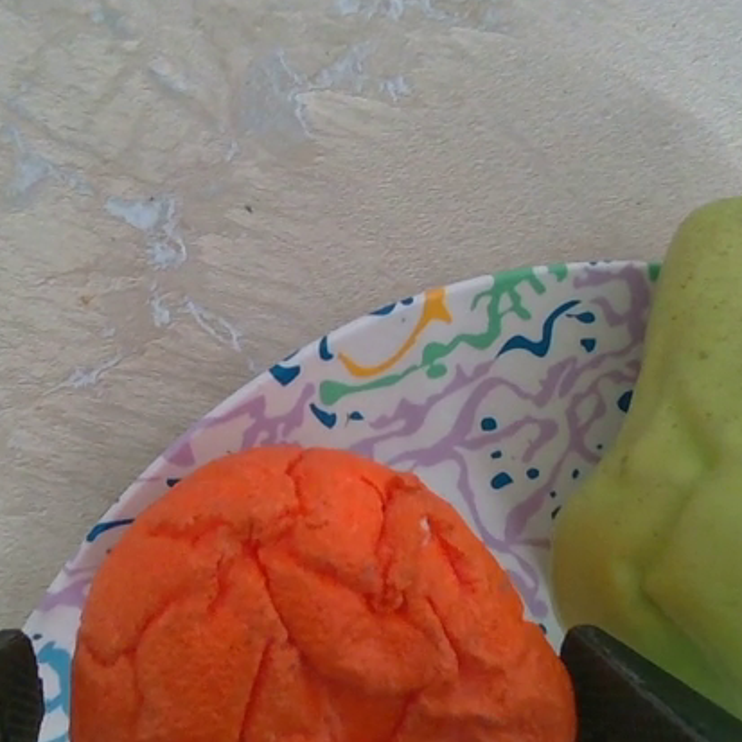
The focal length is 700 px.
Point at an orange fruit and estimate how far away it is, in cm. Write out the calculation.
Location: (313, 672)
Opposite edges: (76, 652), (554, 652)
Apparent size = 554 - 76 = 478 px
True size ≈ 5.3 cm
Depth = focal length × true size / apparent size = 700 × 5.3 / 478 = 7.8 cm
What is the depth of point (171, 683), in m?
0.07
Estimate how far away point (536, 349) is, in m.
0.13
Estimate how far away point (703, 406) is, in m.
0.10
